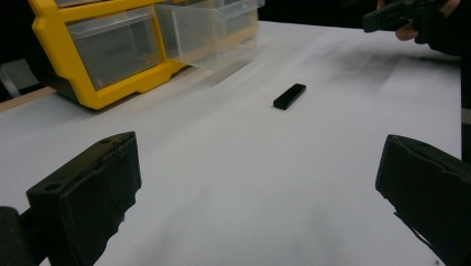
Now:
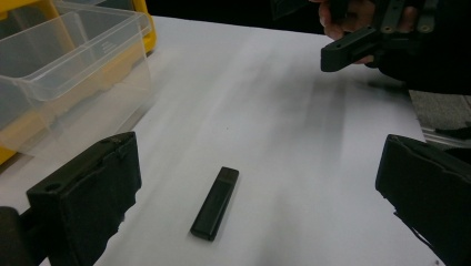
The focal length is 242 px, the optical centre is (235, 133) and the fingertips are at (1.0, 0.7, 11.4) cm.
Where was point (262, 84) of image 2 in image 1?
[331, 56]
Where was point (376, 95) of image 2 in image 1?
[422, 64]
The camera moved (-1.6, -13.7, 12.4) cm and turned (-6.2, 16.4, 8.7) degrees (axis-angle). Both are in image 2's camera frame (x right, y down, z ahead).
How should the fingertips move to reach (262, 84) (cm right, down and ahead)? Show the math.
Same point in image 1: (331, 56)
Lens distortion: small
Without the rotation = (331, 56) rotated by (6.2, -16.4, -8.7) degrees = (246, 23)
Shift in y = 23 − 84 = -61 px
Pixels from centre = 23 − 133 = -110 px
Depth = (focal length × move down − pixels from centre × move ahead) ÷ shift = (242 × (-13.7) − (-110) × 12.4) ÷ (-61) = (-3315.4 − (-1364)) ÷ (-61) = -1951.4 ÷ (-61) = 32.0 cm
Right of the camera = (x − centre x) × depth ÷ focal length = (262 − 235) × 32.0 ÷ 242 = 3.6 cm
Down from the camera = (y − centre y) × depth ÷ focal length = (84 − 133) × 32.0 ÷ 242 = -6.5 cm
From the fingertips = (right, down, depth) − fingertips = (3.6, -6.5, 32.0) − (1.0, 0.7, 11.4) = (2.6, -7.2, 20.6) cm
Would the fingertips close on that exact spot? no
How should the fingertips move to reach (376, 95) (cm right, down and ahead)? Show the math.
Same point in image 1: (422, 64)
Lens distortion: small
Without the rotation = (422, 64) rotated by (6.2, -16.4, -8.7) degrees = (322, 27)
Shift in y = 27 − 95 = -68 px
Pixels from centre = 27 − 133 = -106 px
Depth = (focal length × move down − pixels from centre × move ahead) ÷ shift = (242 × (-13.7) − (-106) × 12.4) ÷ (-68) = (-3315.4 − (-1314.4)) ÷ (-68) = -2001 ÷ (-68) = 29.4 cm
Right of the camera = (x − centre x) × depth ÷ focal length = (376 − 235) × 29.4 ÷ 242 = 17.1 cm
Down from the camera = (y − centre y) × depth ÷ focal length = (95 − 133) × 29.4 ÷ 242 = -4.6 cm
From the fingertips = (right, down, depth) − fingertips = (17.1, -4.6, 29.4) − (1.0, 0.7, 11.4) = (16.1, -5.3, 18.0) cm
Would the fingertips close on that exact spot? no
